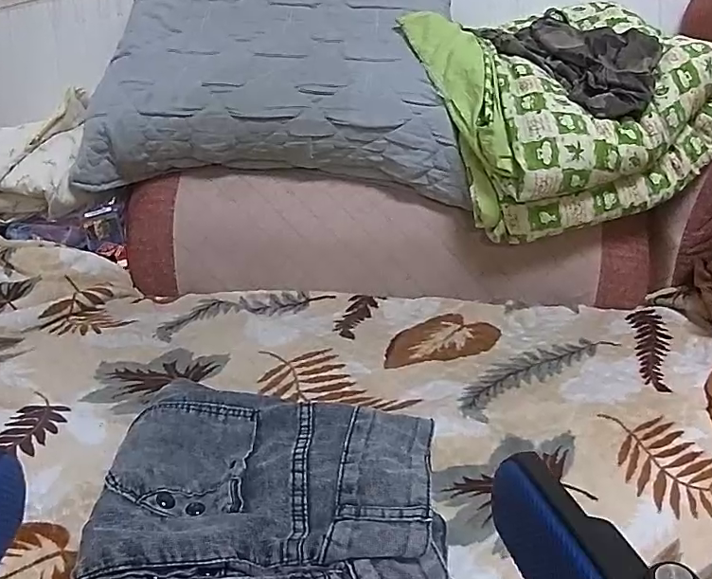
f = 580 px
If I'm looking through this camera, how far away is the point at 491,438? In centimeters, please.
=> 53.6 cm
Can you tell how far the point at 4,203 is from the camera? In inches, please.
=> 32.5 in
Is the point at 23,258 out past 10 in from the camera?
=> Yes
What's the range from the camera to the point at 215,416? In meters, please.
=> 0.470 m
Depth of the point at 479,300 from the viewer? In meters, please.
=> 0.816 m
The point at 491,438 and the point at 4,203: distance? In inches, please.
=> 32.1 in
